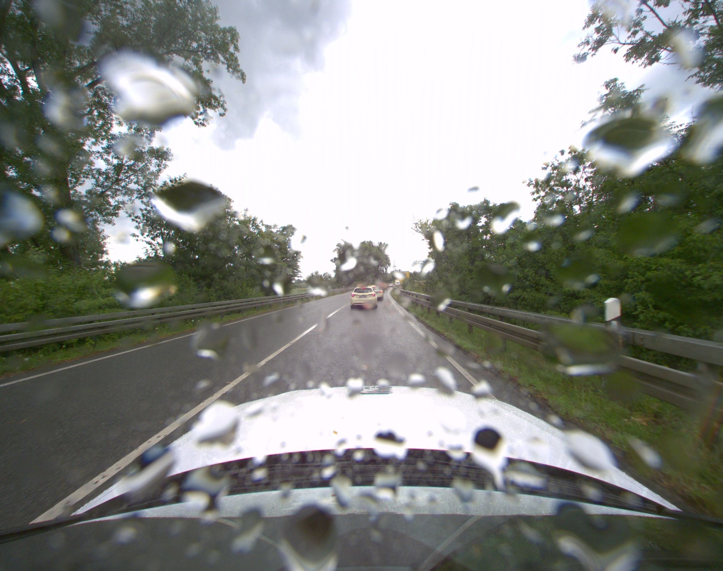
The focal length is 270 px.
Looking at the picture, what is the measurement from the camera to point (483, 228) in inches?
656

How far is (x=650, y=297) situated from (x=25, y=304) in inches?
530

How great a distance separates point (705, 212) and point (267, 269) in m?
27.5

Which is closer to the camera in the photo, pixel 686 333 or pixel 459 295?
pixel 686 333

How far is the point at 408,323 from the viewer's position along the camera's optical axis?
1063 centimetres

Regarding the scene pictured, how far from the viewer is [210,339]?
8062 mm

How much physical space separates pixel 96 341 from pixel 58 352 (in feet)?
5.86

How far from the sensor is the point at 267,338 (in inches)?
313

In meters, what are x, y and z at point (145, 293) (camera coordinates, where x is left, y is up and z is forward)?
(9.98, -0.42, 12.21)

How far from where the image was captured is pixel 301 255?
30.0 metres

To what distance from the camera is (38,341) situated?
572 centimetres

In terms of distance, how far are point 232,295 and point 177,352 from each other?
11.3 meters

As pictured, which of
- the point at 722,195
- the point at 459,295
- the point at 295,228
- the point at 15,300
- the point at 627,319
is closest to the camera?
the point at 627,319

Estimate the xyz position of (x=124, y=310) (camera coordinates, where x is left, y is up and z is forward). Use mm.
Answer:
(7871, -846, 8804)

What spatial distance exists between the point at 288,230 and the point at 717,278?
31.3 m

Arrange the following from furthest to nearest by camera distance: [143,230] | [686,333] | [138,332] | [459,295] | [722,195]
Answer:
[143,230] > [459,295] > [138,332] > [722,195] > [686,333]

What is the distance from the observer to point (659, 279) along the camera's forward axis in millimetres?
4086

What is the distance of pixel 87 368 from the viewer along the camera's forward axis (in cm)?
516

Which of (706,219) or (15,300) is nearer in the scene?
(706,219)

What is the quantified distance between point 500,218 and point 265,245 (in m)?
20.6

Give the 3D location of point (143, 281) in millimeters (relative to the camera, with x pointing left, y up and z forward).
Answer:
(12968, 118, 15735)

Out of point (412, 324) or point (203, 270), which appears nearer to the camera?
point (412, 324)

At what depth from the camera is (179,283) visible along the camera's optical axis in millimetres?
15016
